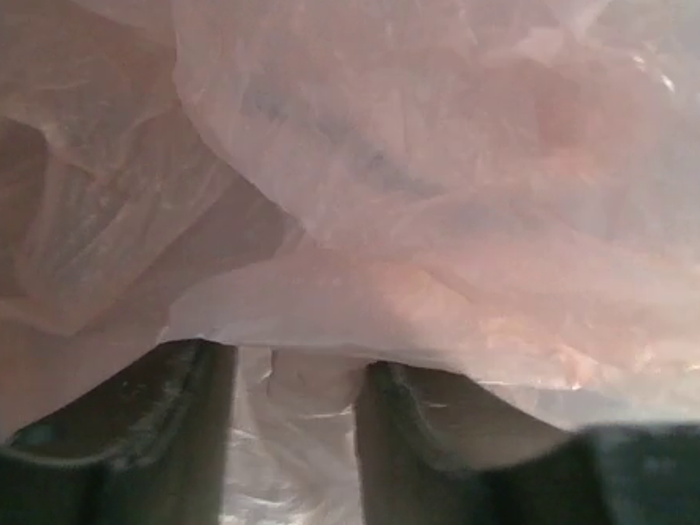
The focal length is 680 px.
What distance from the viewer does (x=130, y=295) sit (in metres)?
0.143

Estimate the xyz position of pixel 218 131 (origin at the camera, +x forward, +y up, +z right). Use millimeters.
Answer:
(141, 28, -28)

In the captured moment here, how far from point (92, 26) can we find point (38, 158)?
0.031 metres

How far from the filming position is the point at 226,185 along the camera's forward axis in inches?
5.58

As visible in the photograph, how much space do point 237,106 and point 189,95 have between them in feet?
0.034

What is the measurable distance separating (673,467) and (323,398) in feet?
0.336

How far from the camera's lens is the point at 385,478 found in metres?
0.086

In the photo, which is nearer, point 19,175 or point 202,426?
point 202,426

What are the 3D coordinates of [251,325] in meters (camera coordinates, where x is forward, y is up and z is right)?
(0.126, -0.012, -0.019)

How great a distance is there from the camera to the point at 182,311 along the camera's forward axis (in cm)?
14.0

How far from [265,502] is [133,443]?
72mm

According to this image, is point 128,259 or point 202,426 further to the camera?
point 128,259

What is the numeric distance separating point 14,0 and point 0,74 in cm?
1.6

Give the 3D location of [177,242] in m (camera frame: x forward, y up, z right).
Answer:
(0.142, 0.004, -0.037)

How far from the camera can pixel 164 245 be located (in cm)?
14.1

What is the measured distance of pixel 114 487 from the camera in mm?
48

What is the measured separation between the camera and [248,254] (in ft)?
0.485

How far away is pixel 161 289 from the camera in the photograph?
144 millimetres

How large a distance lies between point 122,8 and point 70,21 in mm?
12

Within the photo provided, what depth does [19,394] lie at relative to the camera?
0.468ft

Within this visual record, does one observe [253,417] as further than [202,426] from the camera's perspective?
Yes
